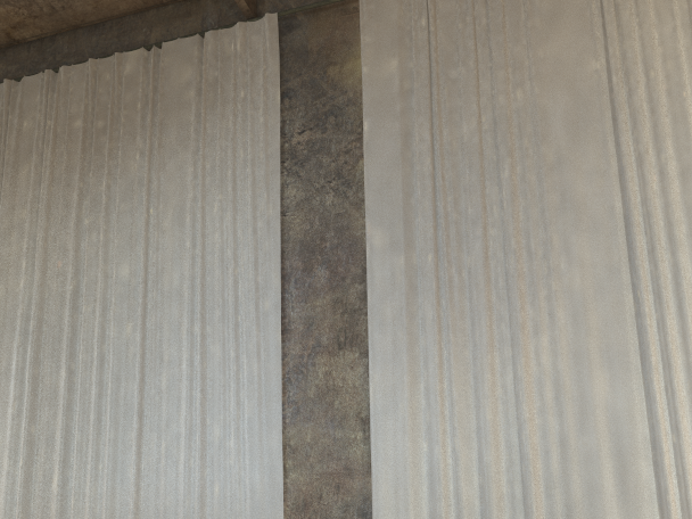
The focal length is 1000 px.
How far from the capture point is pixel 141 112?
12.0 m

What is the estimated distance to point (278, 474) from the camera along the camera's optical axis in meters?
9.60

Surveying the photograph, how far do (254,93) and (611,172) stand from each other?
13.6ft

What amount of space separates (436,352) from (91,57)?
6.21 m

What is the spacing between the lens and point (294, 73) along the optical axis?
11.7 metres

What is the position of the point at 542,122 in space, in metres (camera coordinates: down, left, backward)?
(-1.35, -1.95, -10.24)

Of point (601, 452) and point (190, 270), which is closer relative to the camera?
point (601, 452)

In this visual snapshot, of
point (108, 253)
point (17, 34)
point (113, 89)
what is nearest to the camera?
point (108, 253)

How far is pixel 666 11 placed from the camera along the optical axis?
33.8ft

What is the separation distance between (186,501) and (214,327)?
1.86 meters

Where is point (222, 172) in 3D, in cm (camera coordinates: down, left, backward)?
(-95, 137, -1124)

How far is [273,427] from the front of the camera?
981 centimetres

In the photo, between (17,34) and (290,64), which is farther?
(17,34)

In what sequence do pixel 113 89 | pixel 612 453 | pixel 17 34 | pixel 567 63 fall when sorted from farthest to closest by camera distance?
pixel 17 34 → pixel 113 89 → pixel 567 63 → pixel 612 453

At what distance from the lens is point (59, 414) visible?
1064cm

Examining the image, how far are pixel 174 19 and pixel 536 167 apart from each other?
5.12 meters

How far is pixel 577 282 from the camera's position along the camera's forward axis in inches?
370

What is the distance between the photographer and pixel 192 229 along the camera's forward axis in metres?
11.0

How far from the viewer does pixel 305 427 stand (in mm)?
9867

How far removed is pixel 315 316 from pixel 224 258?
1.23 m

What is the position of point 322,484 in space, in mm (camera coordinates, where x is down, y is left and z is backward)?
(2184, 227, -9563)

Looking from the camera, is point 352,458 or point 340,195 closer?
point 352,458

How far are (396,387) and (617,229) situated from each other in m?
2.55
